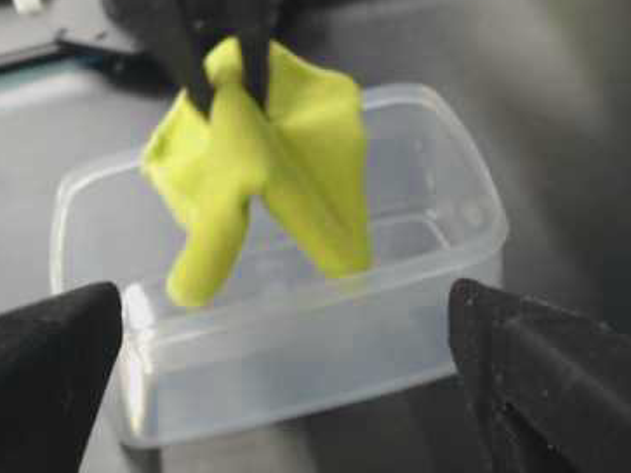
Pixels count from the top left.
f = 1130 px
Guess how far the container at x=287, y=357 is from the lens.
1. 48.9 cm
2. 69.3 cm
1
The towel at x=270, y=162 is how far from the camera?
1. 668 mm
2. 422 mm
2
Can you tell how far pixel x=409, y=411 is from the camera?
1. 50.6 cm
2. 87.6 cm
1
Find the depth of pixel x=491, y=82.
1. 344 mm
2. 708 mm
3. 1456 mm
2
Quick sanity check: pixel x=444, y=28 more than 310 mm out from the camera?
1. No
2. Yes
2
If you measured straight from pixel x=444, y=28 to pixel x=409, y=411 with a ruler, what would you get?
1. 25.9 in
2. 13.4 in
2
